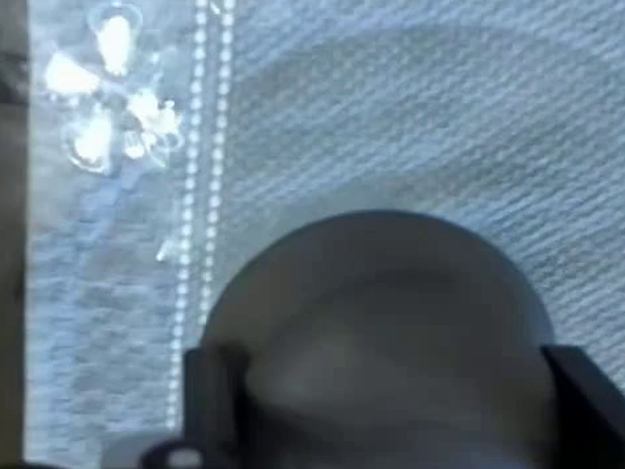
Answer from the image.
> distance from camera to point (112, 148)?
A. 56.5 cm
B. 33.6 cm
B.
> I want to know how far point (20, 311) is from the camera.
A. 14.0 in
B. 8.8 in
A.
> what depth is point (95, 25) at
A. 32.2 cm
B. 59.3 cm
A.
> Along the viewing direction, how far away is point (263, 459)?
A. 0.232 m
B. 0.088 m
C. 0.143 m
C.
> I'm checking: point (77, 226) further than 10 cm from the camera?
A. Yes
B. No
A.
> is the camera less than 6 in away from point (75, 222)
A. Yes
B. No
B.
